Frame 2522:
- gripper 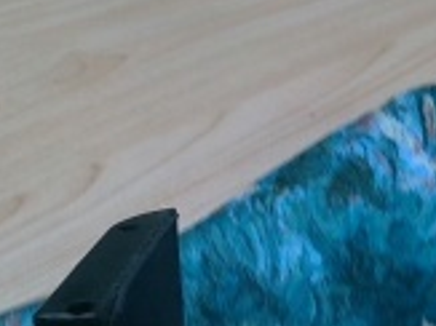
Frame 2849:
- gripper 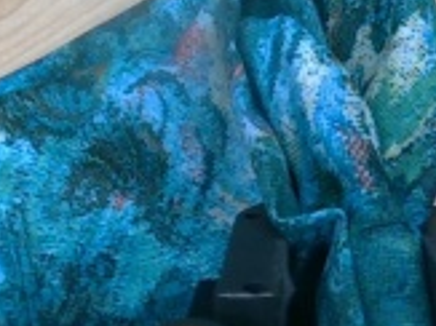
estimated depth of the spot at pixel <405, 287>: 7.9 centimeters
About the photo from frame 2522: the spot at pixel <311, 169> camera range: 22.3 centimeters
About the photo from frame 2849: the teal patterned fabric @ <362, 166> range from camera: 8.3 centimeters
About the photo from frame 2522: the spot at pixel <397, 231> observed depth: 20.2 centimeters
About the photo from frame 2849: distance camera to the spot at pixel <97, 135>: 11.0 centimeters
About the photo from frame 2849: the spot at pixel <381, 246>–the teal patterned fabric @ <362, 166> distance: 1.2 centimeters
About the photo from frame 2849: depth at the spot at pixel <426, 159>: 8.5 centimeters
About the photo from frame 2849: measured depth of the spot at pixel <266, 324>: 7.2 centimeters
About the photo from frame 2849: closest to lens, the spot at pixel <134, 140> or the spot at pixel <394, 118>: the spot at pixel <394, 118>
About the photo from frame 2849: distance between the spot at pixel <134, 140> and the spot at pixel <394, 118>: 4.7 centimeters
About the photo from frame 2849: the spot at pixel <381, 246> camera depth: 8.2 centimeters
